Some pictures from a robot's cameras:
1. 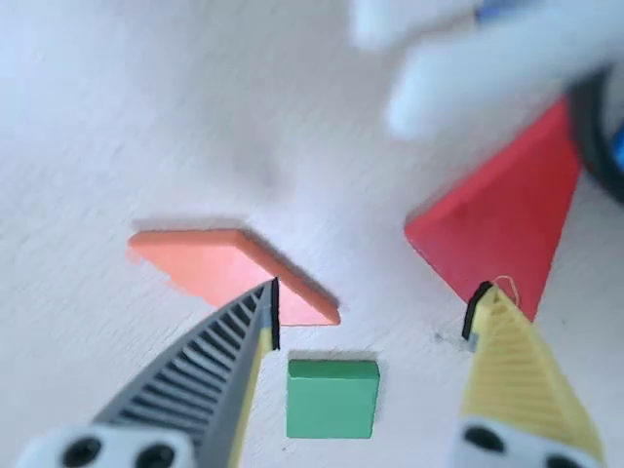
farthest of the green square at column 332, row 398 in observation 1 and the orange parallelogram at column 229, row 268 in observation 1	The green square.
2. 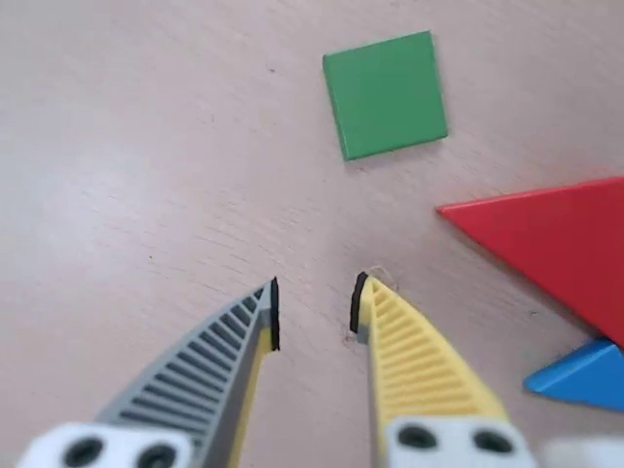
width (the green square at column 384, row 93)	1.4 inches.
